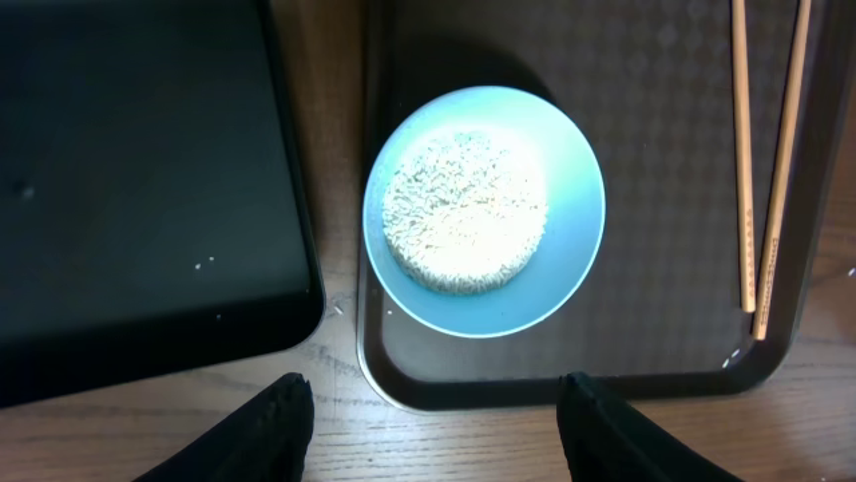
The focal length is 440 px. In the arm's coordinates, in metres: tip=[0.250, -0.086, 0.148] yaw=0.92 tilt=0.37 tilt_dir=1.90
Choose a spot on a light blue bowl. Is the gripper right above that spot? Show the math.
Light blue bowl: at (500, 312)
Going straight down, the gripper lands at: (378, 276)
Offset right in the image ≈ 0.067 m
Offset up in the image ≈ -0.026 m
Image right, in the arm's axes = (cos(yaw), sin(yaw)) = (cos(0.92), sin(0.92)) = (0.606, 0.796)
Image up, in the arm's axes = (-sin(yaw), cos(yaw)) = (-0.796, 0.606)
Move = offset right × image right + offset up × image up = 0.067 × (0.606, 0.796) + (-0.026) × (-0.796, 0.606) = (0.061, 0.038) m
New position = tip + move = (0.250, -0.086) + (0.061, 0.038) = (0.311, -0.048) m
Length of the move = √(0.061² + 0.038²) = 0.072 m
Lined up (within 0.02 m)? 0.072 ≥ 0.02, so no
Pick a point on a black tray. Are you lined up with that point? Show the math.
Black tray: at (625, 60)
Going straight down, the gripper lands at: (378, 276)
Offset right in the image ≈ 0.151 m
Offset up in the image ≈ 0.117 m
Image right, in the arm's axes = (cos(yaw), sin(yaw)) = (cos(0.92), sin(0.92)) = (0.606, 0.796)
Image up, in the arm's axes = (-sin(yaw), cos(yaw)) = (-0.796, 0.606)
Move = offset right × image right + offset up × image up = 0.151 × (0.606, 0.796) + 0.117 × (-0.796, 0.606) = (-0.002, 0.191) m
New position = tip + move = (0.250, -0.086) + (-0.002, 0.191) = (0.248, 0.105) m
Length of the move = √((-0.002)² + 0.191²) = 0.191 m
Lined up (within 0.02 m)? 0.191 ≥ 0.02, so no
